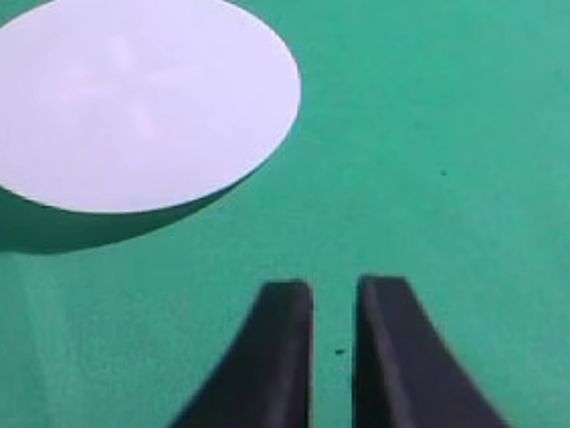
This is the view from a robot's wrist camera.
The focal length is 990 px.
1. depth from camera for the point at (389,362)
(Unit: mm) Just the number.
97
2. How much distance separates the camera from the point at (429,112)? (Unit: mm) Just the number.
334
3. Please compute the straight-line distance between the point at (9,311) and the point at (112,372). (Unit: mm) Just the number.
40
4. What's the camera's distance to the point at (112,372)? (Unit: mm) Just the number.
278
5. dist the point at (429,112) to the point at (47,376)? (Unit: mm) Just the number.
148
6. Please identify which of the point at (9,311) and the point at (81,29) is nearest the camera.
point at (9,311)
